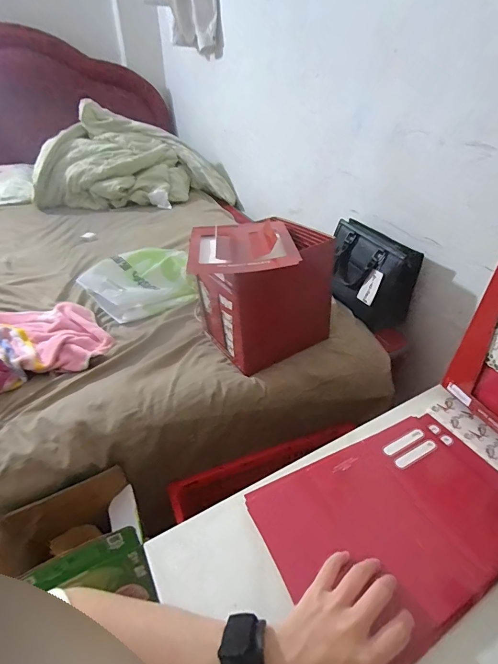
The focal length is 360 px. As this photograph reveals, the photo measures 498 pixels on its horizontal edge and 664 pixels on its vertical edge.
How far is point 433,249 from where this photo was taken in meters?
0.86

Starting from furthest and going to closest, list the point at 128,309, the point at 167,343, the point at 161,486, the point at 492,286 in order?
the point at 128,309, the point at 167,343, the point at 161,486, the point at 492,286

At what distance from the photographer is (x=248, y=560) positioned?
37.9cm

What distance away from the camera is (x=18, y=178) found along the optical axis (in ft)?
5.23

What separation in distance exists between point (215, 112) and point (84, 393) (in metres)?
1.51

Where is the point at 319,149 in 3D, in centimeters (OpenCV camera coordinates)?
(22.7, -59.0, 115.7)

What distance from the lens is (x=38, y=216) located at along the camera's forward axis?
153.5cm

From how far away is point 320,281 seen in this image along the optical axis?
2.474 ft

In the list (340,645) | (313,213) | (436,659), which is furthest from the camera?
(313,213)

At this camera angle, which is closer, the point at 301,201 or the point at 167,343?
the point at 167,343

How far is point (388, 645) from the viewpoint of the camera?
0.28 m

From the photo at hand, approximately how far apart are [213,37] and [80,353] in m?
1.34

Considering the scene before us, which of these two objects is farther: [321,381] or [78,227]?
[78,227]

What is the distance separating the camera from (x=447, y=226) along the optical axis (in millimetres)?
811

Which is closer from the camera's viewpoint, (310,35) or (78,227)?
(310,35)

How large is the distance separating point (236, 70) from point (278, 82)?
0.31 metres

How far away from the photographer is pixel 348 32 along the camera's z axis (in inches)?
35.86

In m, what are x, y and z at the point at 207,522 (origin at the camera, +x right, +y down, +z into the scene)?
(-0.047, 0.215, 0.404)

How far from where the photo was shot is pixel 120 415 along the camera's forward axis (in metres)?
0.64

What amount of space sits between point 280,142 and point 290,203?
21.9cm

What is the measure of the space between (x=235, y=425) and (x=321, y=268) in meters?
0.36

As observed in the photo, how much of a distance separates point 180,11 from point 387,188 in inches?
42.74

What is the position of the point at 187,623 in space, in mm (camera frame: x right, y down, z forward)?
(-54, 255, 314)
